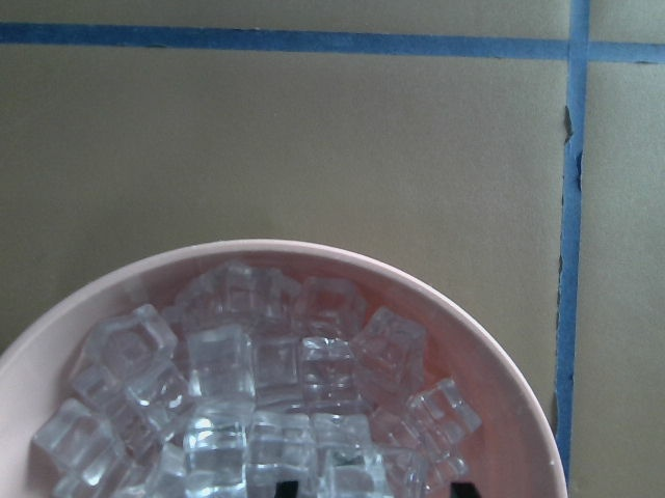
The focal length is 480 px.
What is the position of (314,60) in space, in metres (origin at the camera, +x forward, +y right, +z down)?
(0.240, -0.010, -0.094)

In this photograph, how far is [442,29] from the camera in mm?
243

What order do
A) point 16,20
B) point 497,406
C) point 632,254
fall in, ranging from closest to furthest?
point 497,406
point 16,20
point 632,254

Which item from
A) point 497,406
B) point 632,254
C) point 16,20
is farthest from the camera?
point 632,254

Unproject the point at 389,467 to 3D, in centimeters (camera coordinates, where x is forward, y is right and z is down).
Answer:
(19.7, 2.3, 9.1)

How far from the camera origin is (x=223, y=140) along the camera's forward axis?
0.240m

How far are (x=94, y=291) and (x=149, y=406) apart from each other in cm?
6.3

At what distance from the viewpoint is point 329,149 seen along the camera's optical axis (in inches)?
9.58

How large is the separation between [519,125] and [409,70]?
63mm

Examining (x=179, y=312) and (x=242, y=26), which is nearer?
(x=179, y=312)

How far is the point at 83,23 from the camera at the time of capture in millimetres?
233

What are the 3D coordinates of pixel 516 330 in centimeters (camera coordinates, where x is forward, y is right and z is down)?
(25.5, 9.7, 4.4)

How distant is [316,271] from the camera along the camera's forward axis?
0.192 m

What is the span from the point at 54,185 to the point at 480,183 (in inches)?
8.43

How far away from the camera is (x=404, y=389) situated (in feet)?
0.663

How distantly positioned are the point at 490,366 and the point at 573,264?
122 millimetres

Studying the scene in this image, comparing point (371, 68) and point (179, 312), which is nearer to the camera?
point (179, 312)

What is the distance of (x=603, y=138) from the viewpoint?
251 millimetres

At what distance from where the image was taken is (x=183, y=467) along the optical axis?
178mm

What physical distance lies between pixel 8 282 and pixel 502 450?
0.790ft

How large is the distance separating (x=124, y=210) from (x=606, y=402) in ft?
0.897

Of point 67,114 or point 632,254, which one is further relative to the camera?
point 632,254

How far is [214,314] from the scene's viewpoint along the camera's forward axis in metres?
0.184
